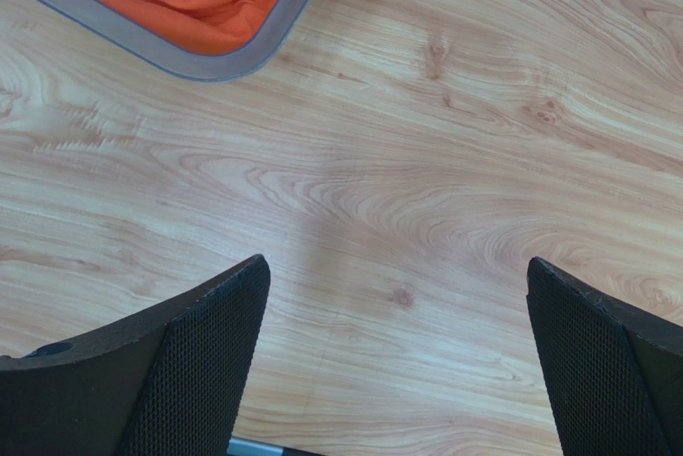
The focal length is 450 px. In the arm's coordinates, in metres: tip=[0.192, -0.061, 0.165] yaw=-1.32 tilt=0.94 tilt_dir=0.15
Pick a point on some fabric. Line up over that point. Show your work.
Fabric: at (201, 1)
Where the gripper would land: (364, 251)
Gap right in the image: about -0.101 m
Gap up in the image: about 0.145 m
Image right, in the arm's axes = (cos(yaw), sin(yaw)) = (cos(-1.32), sin(-1.32)) = (0.248, -0.969)
Image up, in the arm's axes = (-sin(yaw), cos(yaw)) = (0.969, 0.248)
Move = gap right * image right + gap up * image up = -0.101 * (0.248, -0.969) + 0.145 * (0.969, 0.248) = (0.115, 0.134) m
Target = tip + move = (0.192, -0.061) + (0.115, 0.134) = (0.307, 0.073) m
Distance to move = sqrt(0.115^2 + 0.134^2) = 0.177 m
Lined up before the move (within 0.02 m)? 0.177 >= 0.02, so no
